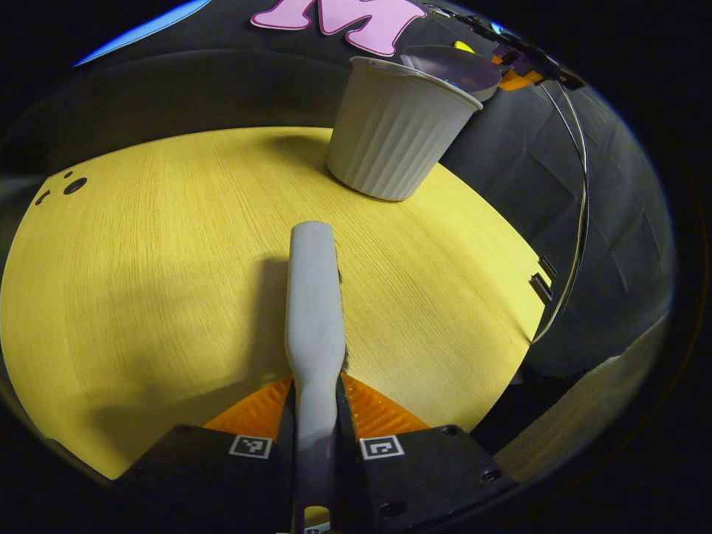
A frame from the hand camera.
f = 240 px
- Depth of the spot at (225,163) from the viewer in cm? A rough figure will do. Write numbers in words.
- thirty-one centimetres
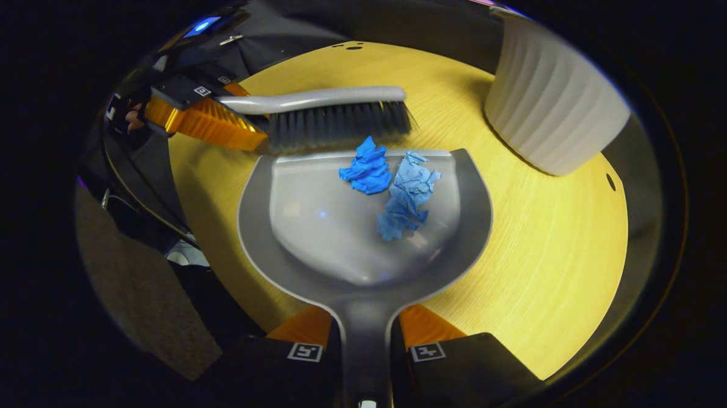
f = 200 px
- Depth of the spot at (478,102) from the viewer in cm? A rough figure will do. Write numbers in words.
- twenty-four centimetres
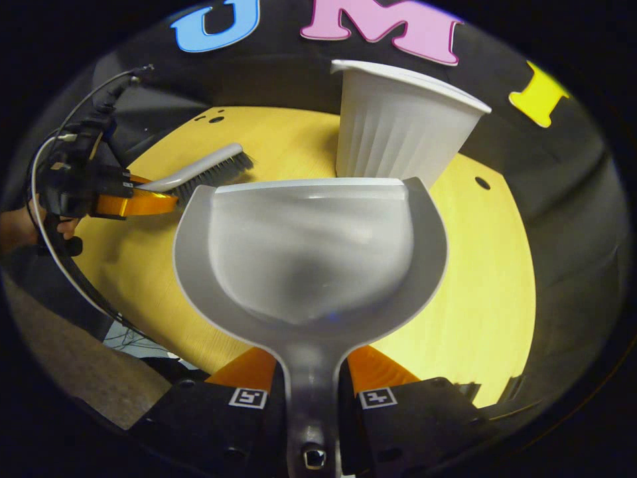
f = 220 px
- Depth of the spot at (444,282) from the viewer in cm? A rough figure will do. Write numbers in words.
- twenty-five centimetres
